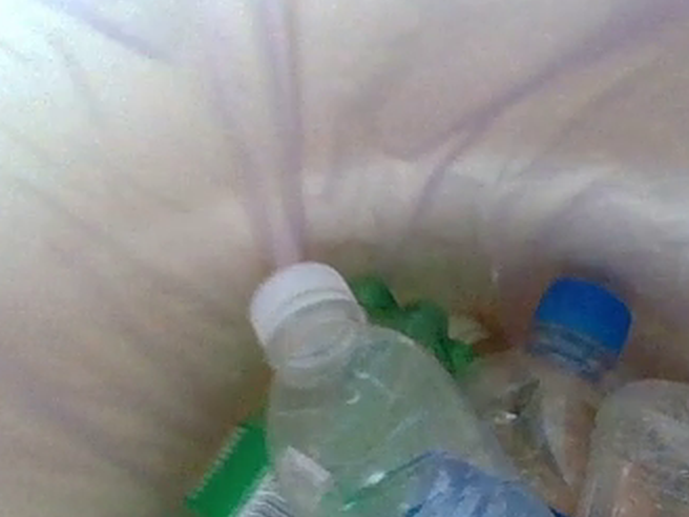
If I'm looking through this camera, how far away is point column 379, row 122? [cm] 20.1 centimetres
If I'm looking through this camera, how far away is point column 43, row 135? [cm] 17.3 centimetres
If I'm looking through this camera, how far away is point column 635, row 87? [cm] 16.7 centimetres
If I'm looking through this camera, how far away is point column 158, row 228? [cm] 21.8 centimetres
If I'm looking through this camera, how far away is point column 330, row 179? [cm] 22.6 centimetres
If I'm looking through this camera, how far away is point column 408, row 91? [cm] 18.8 centimetres
